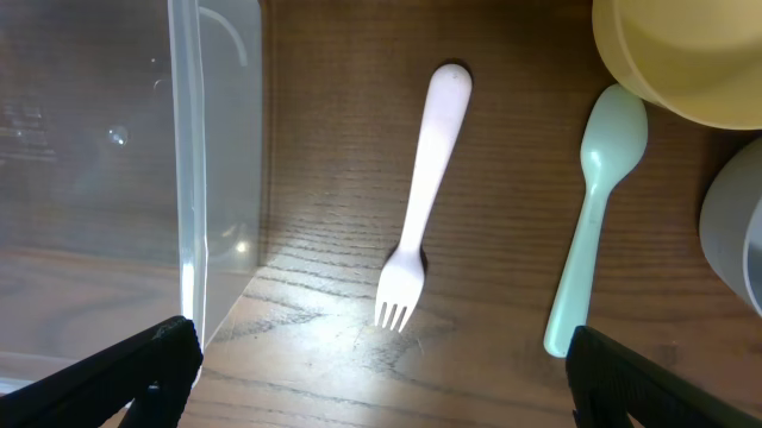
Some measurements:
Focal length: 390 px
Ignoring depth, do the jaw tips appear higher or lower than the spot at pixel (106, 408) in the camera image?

Higher.

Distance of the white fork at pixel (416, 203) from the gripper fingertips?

Approximately 13.1 centimeters.

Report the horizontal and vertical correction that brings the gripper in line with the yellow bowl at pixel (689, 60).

15.8 centimeters right and 6.1 centimeters up.

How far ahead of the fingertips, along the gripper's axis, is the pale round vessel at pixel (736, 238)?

Approximately 8.4 centimeters.

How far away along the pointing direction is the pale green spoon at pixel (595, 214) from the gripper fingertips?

Approximately 12.2 centimeters.

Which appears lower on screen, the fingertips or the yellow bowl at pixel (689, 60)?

The fingertips.

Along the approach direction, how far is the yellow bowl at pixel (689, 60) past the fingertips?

Approximately 13.8 centimeters.

